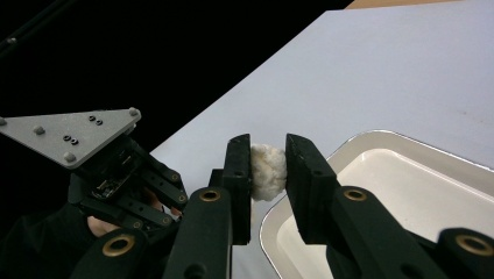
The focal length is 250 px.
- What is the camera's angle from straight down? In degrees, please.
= 58
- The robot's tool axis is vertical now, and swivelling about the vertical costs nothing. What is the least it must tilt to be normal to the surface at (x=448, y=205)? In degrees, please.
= 1
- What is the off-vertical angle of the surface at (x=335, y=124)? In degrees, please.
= 90
